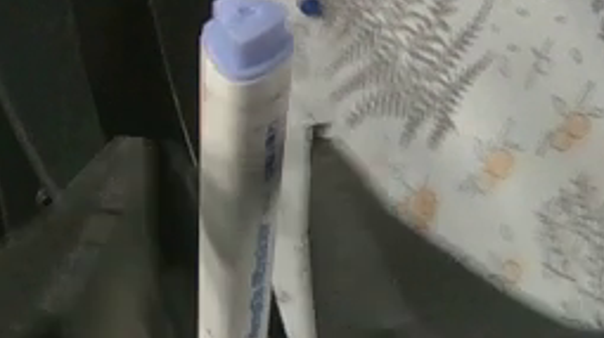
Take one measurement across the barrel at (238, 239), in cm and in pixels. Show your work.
Actual span: about 1.2 cm
Opposite edges: (200, 239), (274, 240)
Span in the image = sqrt((274 - 200)^2 + (240 - 239)^2) = 74 px
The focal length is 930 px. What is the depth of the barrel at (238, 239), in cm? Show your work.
Distance = focal length * actual span / span in the image = 930 * 1.2 / 74 = 15.1 cm
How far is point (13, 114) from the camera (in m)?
0.20
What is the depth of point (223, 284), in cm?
15.4
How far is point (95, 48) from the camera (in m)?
0.22
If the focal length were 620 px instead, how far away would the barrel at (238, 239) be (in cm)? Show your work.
Distance = focal length * actual span / span in the image = 620 * 1.2 / 74 = 10.1 cm
